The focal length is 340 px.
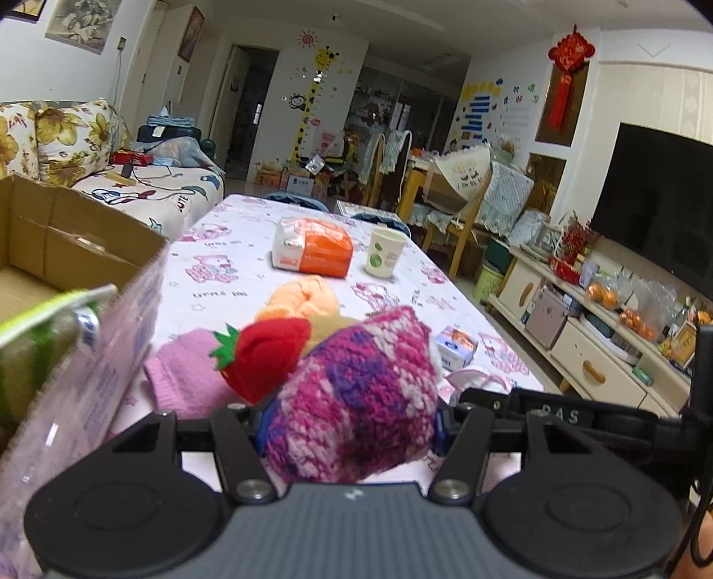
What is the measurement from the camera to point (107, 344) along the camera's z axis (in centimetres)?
13.1

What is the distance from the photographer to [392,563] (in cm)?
3.8

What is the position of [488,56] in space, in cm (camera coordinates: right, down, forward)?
(119.8, -215.8, 234.7)

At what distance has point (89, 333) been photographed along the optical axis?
0.350ft

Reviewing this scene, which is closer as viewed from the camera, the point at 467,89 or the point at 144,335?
the point at 144,335

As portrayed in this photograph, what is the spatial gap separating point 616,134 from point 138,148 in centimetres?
243.2

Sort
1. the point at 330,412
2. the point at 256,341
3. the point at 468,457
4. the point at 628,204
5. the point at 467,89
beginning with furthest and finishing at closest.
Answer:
1. the point at 467,89
2. the point at 628,204
3. the point at 256,341
4. the point at 330,412
5. the point at 468,457

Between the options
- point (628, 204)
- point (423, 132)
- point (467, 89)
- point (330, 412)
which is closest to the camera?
point (330, 412)

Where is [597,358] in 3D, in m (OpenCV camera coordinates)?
(0.888, 0.237, 0.981)

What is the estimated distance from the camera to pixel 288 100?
3520 millimetres

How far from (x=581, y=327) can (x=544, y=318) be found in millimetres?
201

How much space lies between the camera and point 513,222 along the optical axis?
5.617 feet

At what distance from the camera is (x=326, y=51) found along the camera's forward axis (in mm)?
3307

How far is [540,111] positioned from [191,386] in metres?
2.408

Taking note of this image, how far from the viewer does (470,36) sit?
222.5 cm

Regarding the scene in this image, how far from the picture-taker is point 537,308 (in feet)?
4.338

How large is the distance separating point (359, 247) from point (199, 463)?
1.870ft

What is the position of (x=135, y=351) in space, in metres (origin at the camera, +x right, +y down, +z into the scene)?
(-0.151, 0.040, 0.190)

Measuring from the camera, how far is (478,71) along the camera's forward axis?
8.251 ft

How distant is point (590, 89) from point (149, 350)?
2189 millimetres

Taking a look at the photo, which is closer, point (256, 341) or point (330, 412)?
point (330, 412)

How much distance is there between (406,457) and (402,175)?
83.60 inches
